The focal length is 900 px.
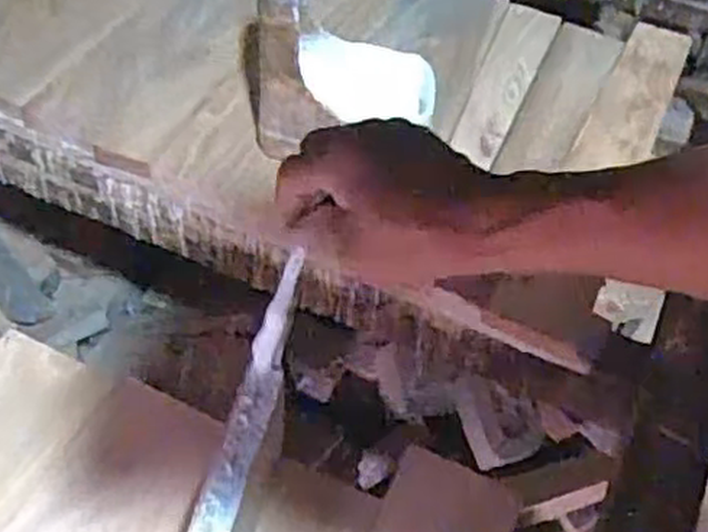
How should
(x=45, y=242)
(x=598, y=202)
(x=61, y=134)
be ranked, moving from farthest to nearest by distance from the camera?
1. (x=45, y=242)
2. (x=61, y=134)
3. (x=598, y=202)

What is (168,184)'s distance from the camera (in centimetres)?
81.3

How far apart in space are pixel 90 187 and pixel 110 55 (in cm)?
15.1

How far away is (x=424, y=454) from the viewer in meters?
0.650

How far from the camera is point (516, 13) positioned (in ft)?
3.253

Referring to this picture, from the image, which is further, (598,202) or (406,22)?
(406,22)

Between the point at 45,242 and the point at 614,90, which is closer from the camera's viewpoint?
the point at 614,90

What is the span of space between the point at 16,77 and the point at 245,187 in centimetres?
27.0

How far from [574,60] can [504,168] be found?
0.194 m

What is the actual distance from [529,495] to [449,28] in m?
0.537

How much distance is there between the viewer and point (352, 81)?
0.834 m

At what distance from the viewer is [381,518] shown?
2.044ft

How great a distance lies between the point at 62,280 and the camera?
4.516ft

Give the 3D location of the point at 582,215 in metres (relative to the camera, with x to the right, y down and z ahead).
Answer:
(0.109, -0.024, 0.426)

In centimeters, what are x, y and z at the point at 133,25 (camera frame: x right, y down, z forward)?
(-23.3, -25.6, 95.7)

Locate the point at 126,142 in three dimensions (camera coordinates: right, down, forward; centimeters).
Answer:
(-20.5, -11.2, 82.0)

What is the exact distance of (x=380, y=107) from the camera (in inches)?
33.45

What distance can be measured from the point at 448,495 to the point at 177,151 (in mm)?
392

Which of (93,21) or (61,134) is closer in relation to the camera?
(61,134)

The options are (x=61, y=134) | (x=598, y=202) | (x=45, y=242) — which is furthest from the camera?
(x=45, y=242)

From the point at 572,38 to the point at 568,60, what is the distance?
1.69 inches

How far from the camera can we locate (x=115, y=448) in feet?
2.109

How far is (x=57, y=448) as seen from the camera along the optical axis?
642 millimetres
